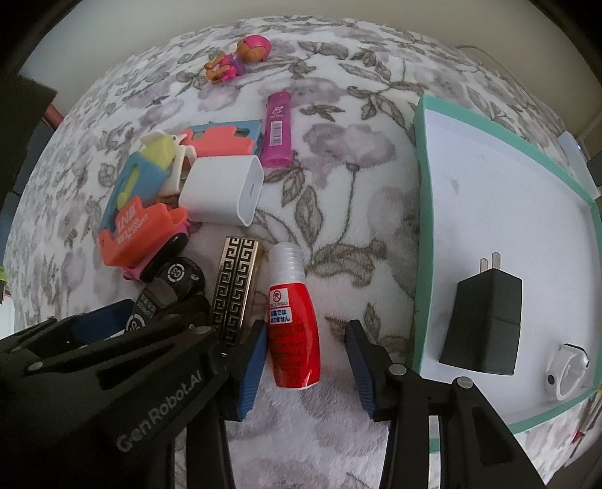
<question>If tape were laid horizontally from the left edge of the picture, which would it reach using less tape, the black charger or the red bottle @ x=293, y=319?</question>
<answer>the red bottle</answer>
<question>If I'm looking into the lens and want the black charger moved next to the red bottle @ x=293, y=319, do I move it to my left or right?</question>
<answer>right</answer>
